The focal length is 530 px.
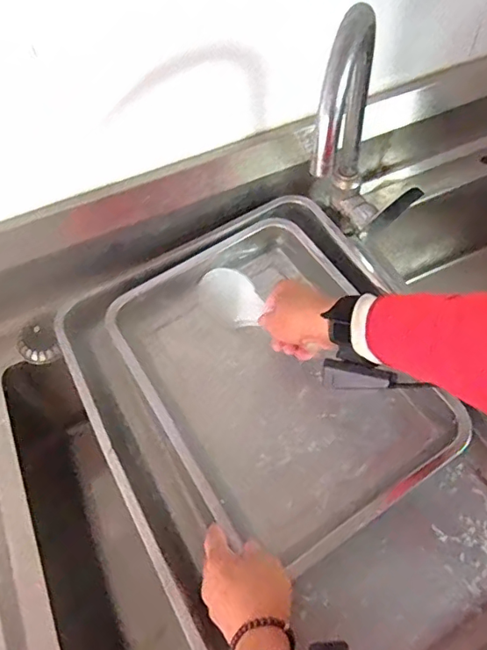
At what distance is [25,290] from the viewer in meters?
0.724

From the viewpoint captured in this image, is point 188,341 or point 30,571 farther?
point 188,341

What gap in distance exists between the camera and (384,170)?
83.7cm

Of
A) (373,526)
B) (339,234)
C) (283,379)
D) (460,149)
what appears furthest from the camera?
(460,149)

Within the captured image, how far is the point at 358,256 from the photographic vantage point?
71.3 centimetres

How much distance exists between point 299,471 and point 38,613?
0.305m

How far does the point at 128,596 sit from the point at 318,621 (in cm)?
35.6

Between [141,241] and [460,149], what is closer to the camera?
[141,241]

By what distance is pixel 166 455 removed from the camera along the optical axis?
0.633 m

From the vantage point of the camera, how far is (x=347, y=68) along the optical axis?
1.474 feet

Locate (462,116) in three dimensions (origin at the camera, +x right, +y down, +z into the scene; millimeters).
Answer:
(350, -332, 821)

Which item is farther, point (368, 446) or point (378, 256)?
point (378, 256)

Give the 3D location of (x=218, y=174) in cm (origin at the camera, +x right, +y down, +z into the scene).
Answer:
(-3.5, -20.7, 72.0)

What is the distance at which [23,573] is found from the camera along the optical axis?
1.918 feet

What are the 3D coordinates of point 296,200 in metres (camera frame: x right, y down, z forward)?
(0.074, -0.175, 0.739)

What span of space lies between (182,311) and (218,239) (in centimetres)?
11.8

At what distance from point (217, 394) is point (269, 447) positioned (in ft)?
0.301

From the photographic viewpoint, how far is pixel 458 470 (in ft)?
1.952

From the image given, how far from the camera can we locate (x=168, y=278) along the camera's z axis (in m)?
0.713

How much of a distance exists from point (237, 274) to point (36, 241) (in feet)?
0.866

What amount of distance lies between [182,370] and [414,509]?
31.1 centimetres

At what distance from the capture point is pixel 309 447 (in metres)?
0.609

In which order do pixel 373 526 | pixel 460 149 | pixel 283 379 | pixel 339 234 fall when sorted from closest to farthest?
pixel 373 526 < pixel 283 379 < pixel 339 234 < pixel 460 149
